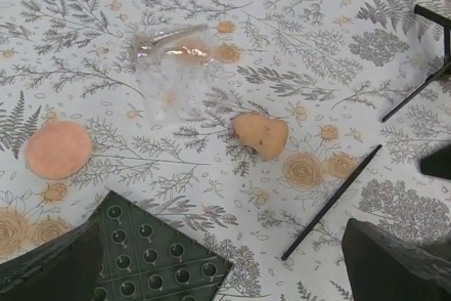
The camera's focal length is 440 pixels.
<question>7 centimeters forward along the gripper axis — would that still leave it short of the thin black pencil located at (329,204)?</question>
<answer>Yes</answer>
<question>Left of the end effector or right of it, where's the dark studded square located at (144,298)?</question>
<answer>Left</answer>
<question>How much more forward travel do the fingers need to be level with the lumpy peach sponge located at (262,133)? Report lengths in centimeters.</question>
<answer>Around 21.0 centimeters</answer>
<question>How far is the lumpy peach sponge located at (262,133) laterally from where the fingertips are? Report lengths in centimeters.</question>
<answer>3.4 centimeters right</answer>
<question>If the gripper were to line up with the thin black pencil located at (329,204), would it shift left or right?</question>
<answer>Right</answer>
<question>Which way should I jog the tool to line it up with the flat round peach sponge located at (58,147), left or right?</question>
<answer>Left</answer>
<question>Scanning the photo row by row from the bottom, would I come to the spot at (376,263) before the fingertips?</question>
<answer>Yes</answer>
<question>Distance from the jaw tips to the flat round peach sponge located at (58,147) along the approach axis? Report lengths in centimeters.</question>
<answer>Around 19.8 centimeters</answer>
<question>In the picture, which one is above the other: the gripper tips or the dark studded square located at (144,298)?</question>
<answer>The gripper tips</answer>
